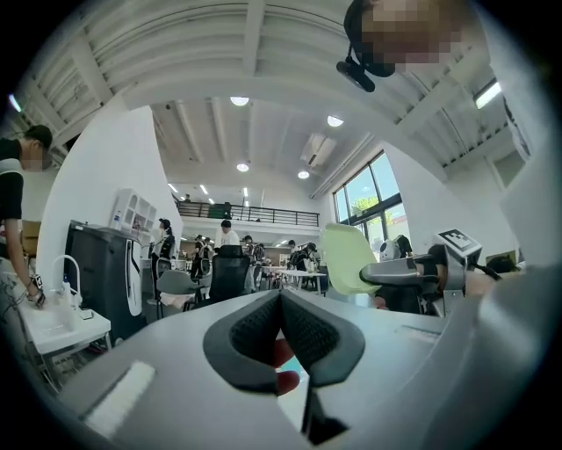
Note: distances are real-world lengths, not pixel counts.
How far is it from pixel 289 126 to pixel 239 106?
1.855m

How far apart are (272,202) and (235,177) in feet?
7.181

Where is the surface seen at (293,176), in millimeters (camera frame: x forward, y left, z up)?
(6743, -726, 2534)

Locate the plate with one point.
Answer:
(346, 257)

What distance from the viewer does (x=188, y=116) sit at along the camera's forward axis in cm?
339.3

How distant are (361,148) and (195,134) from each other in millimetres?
6334

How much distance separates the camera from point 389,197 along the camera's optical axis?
3.295m

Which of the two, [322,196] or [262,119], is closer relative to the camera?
[262,119]

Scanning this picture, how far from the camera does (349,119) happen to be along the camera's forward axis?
1.045 metres

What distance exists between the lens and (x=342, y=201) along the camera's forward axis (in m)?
5.526

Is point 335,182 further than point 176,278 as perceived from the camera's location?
Yes

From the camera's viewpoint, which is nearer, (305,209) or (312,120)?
(312,120)

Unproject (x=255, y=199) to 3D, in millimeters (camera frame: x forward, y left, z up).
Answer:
(6824, 1261, 1317)

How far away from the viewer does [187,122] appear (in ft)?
11.612

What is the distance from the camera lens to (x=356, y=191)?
4.731 metres

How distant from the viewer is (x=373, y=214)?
3.902 metres

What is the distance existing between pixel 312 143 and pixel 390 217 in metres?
3.520

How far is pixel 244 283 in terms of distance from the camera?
1464 mm
